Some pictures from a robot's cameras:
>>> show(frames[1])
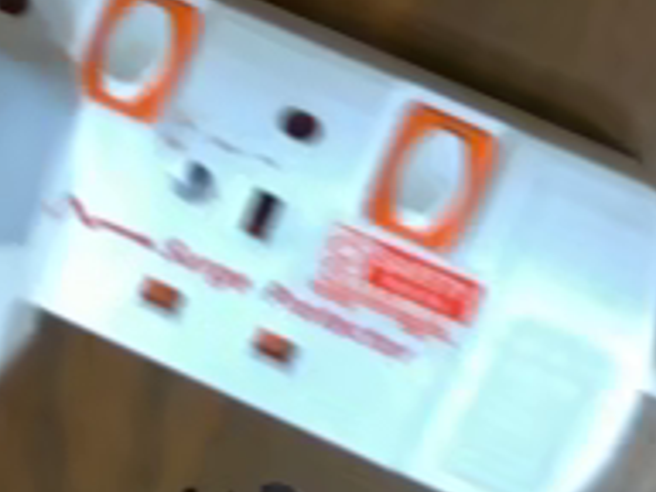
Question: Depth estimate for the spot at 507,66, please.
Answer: 0.205 m.

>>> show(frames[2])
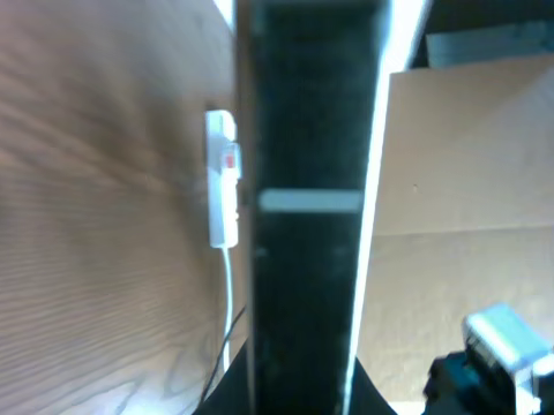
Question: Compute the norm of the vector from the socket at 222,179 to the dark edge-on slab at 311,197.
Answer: 0.513 m.

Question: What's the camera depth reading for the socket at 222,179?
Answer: 0.552 m.

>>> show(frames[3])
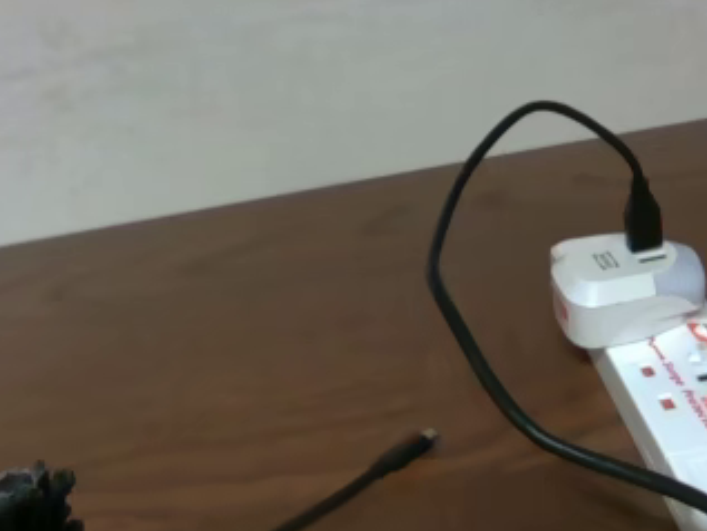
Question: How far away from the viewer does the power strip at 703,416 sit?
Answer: 0.279 m.

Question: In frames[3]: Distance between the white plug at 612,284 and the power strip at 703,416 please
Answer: 0.071 m.

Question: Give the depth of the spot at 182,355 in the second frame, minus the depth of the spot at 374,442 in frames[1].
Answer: 0.248 m.

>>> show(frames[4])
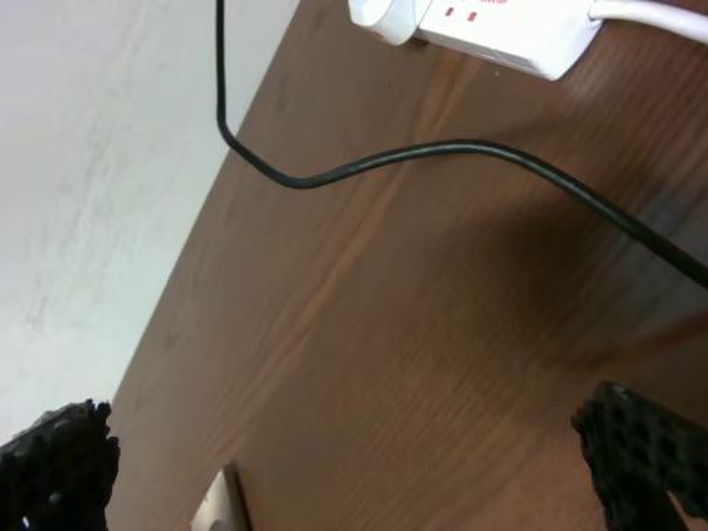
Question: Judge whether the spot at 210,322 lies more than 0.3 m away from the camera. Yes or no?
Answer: Yes.

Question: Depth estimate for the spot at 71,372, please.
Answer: 0.690 m.

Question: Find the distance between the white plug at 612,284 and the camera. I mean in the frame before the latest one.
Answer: 0.323 m.

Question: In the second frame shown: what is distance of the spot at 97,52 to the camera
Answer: 0.327 m.

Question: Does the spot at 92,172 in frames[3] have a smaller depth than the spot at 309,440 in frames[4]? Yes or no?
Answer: No.

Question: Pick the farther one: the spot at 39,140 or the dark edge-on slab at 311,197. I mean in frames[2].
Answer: The spot at 39,140.

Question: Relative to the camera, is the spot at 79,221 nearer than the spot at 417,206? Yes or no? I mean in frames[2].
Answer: Yes.

